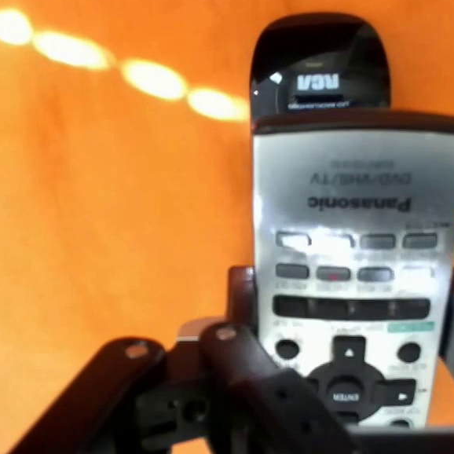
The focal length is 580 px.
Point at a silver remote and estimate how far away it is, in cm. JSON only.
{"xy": [360, 169], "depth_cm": 12.9}
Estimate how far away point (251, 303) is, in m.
0.141
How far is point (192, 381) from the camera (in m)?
0.116
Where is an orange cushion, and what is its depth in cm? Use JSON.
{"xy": [38, 188], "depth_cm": 23.1}
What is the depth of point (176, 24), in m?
0.205
